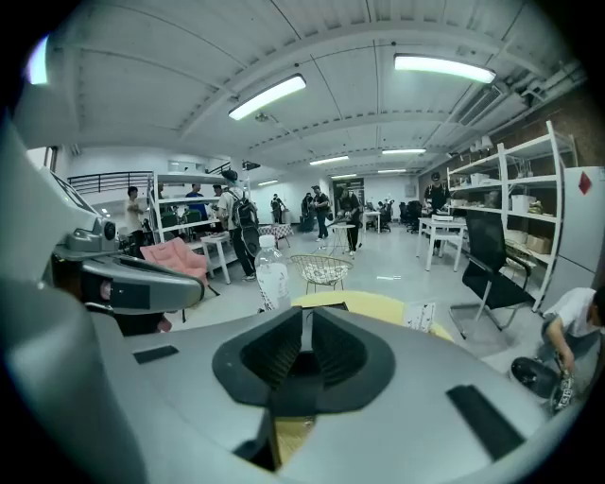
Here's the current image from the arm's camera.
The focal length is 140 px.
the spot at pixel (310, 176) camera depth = 518 cm
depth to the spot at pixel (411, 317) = 26 cm
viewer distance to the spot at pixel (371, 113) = 220 cm
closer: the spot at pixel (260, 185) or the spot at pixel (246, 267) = the spot at pixel (246, 267)
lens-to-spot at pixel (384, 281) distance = 188 cm
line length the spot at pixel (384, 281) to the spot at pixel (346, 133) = 352 cm
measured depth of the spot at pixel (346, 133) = 311 cm
